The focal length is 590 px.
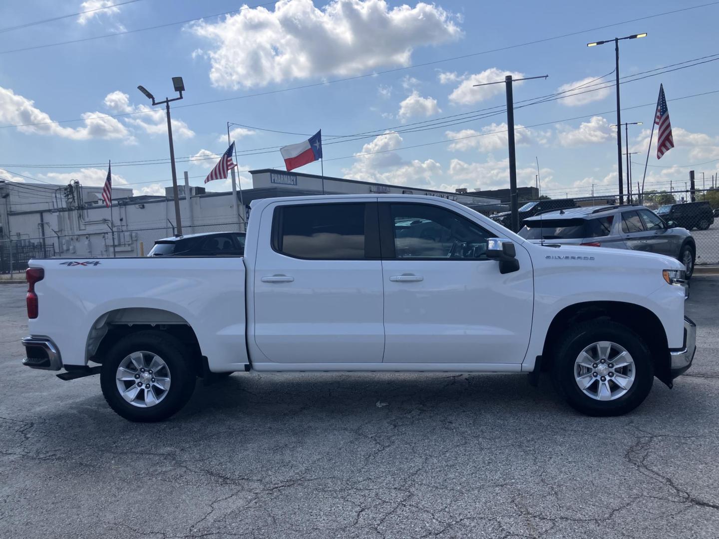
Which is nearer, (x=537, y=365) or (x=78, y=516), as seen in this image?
(x=78, y=516)

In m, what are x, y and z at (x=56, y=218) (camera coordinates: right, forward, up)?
(-22.14, 43.19, 3.70)

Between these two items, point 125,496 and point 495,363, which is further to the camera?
point 495,363

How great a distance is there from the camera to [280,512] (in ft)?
12.0

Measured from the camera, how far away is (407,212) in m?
5.30

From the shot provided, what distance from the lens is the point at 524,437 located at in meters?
4.70

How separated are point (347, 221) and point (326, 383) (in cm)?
218

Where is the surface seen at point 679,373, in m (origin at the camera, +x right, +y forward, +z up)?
(2.73, 5.05, -0.89)

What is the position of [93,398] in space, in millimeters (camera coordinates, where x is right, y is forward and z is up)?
(-2910, 6465, -1410)

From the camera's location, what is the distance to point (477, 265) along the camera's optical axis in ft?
16.6

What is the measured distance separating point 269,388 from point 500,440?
9.25 ft

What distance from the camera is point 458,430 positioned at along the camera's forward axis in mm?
4910

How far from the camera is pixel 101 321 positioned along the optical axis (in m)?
5.44

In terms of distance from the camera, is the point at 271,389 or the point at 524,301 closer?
the point at 524,301

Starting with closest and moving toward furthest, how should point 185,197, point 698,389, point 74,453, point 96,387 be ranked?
point 74,453 < point 698,389 < point 96,387 < point 185,197

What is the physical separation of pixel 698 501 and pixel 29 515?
4164 millimetres

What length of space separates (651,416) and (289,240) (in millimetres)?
3471

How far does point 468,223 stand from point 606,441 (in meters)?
2.08

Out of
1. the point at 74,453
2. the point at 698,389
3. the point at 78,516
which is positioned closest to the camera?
the point at 78,516

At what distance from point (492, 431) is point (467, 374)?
6.22 feet

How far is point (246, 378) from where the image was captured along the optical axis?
7.02 meters

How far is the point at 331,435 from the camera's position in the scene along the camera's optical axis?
195 inches

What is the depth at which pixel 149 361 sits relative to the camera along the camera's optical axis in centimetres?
543
